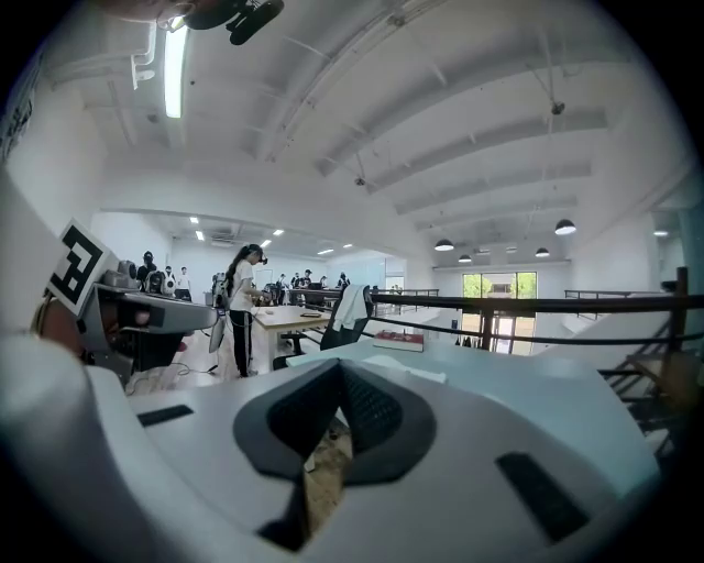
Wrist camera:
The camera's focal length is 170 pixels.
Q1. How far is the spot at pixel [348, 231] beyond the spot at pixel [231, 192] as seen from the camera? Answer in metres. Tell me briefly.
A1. Approximately 1.59 m.

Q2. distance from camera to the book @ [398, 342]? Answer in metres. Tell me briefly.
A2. Roughly 0.84 m.

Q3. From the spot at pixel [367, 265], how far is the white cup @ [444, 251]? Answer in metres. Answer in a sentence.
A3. I can't spot any white cup.

